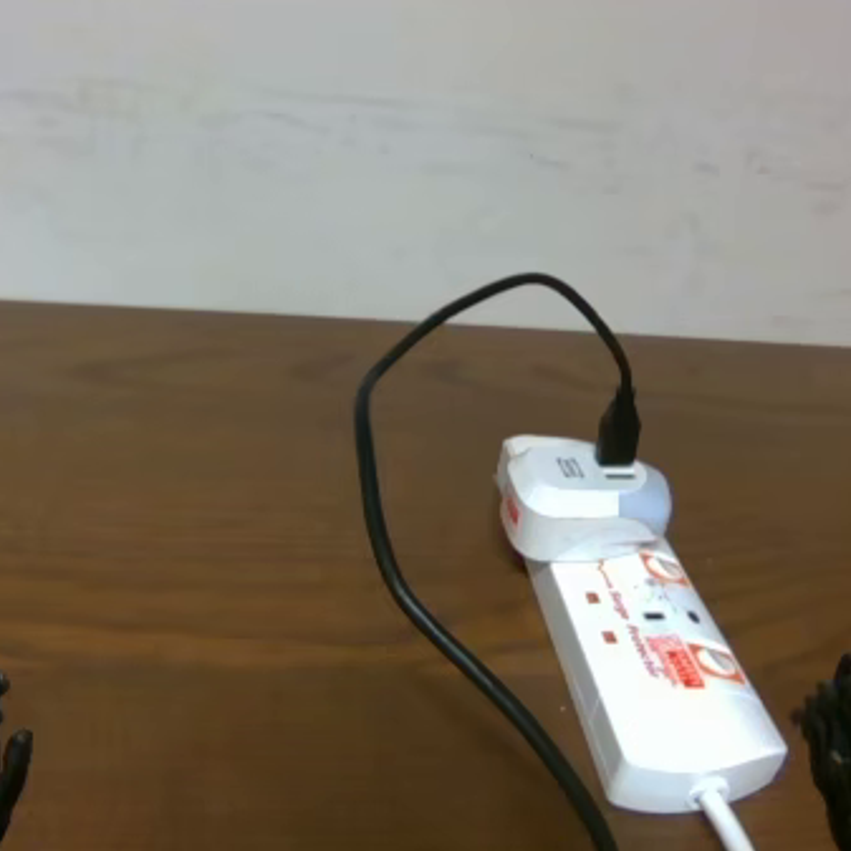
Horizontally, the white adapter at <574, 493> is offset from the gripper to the right.
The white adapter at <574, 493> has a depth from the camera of three hundred forty-two millimetres.
